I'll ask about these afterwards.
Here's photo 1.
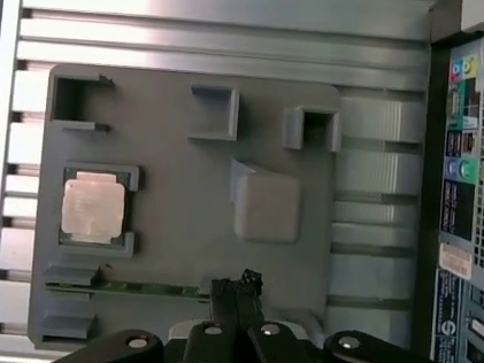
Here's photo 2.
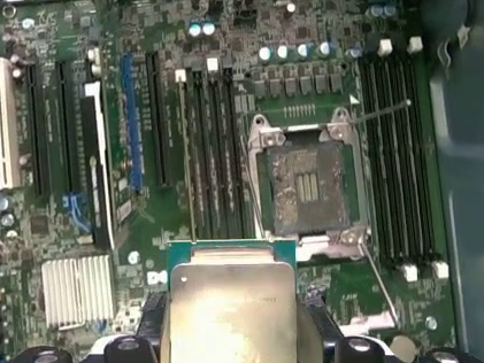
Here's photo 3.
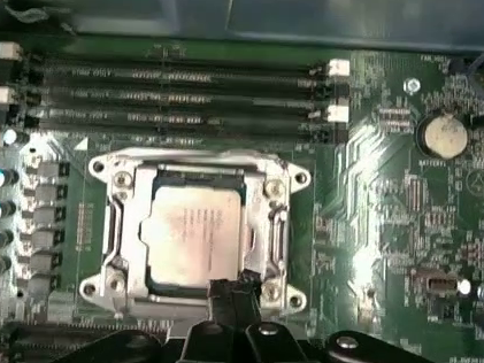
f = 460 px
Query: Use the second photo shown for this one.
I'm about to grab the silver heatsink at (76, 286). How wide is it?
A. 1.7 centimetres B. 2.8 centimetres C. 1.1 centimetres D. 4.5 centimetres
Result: D
